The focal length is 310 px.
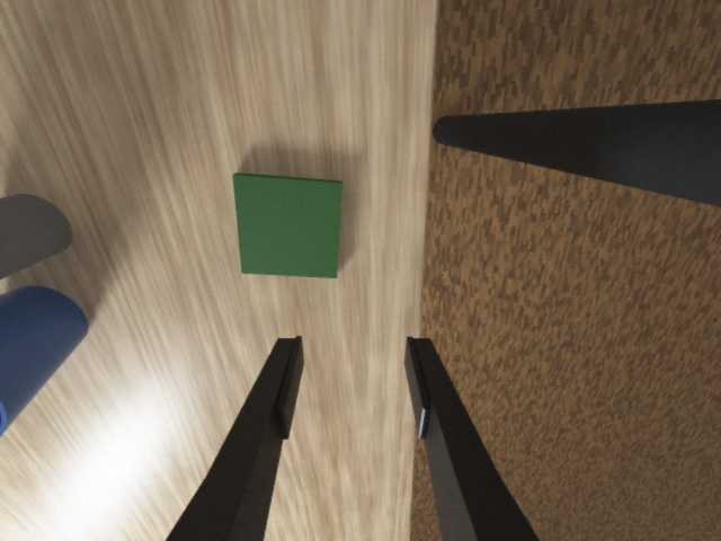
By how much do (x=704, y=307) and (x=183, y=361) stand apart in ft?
7.013

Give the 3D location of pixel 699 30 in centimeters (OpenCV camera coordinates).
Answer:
(107.4, -76.0, 97.9)

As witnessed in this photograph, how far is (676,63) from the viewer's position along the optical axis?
101.6 centimetres

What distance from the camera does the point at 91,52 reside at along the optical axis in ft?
0.595

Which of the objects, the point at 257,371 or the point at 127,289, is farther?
the point at 257,371

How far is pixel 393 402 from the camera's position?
0.318 meters

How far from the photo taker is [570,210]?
1217 mm

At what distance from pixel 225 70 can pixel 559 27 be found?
121.7cm

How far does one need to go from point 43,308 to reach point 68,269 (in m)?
0.031

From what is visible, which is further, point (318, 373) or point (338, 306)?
point (318, 373)

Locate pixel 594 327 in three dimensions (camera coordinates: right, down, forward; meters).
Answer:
(1.118, 0.272, 1.477)

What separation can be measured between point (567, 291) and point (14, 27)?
1663mm

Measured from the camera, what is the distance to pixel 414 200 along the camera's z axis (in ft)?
0.748

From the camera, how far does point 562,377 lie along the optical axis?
5.279 feet

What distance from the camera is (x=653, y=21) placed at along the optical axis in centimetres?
96.4

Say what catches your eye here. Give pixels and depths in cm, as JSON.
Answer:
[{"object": "tile", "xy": [287, 224], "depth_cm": 22.2}]

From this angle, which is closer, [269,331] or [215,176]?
[215,176]

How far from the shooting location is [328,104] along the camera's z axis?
0.199m
